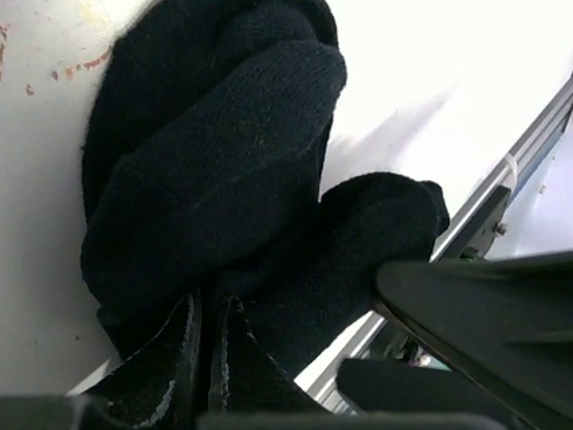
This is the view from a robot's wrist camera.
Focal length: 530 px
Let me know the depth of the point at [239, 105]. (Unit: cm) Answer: 10.5 cm
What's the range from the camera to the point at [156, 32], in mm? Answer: 105 mm
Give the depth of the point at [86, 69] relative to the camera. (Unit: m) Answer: 0.097 m
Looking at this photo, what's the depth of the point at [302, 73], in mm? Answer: 112 mm
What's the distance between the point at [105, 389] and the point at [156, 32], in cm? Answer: 6.9 cm
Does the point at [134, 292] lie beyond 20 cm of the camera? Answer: no
